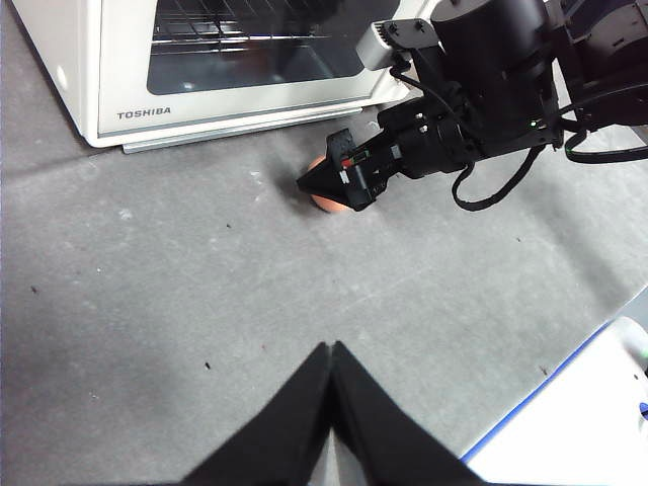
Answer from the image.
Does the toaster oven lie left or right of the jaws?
left
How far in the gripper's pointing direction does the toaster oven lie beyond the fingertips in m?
0.251 m
